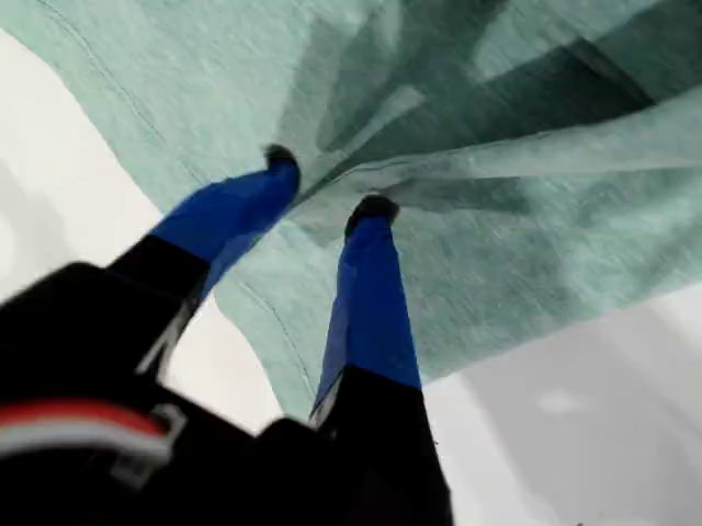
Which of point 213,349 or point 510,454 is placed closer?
point 510,454

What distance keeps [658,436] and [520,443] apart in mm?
45

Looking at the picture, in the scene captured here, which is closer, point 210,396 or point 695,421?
point 695,421

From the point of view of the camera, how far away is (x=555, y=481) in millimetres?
195

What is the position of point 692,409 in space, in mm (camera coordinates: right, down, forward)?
(102, 43, 160)

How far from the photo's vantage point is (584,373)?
173mm

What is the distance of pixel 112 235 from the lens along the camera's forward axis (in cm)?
26.7

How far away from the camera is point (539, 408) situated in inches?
7.22

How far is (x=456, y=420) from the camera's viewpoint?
0.21 metres

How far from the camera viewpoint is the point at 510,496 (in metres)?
0.21

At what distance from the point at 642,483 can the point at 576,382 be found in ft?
0.13

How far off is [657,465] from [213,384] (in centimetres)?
20.4

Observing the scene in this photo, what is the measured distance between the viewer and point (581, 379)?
0.571ft

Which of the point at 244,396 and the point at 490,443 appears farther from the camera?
the point at 244,396

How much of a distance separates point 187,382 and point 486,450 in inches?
6.70

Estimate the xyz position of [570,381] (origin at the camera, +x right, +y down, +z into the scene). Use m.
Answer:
(0.072, 0.038, 0.175)

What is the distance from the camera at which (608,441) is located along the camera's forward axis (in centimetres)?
17.6

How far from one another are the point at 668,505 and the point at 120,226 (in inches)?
9.81

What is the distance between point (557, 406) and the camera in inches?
7.07

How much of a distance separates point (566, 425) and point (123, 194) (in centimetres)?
20.7

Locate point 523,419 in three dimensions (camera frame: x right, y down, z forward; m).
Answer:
(0.062, 0.055, 0.189)
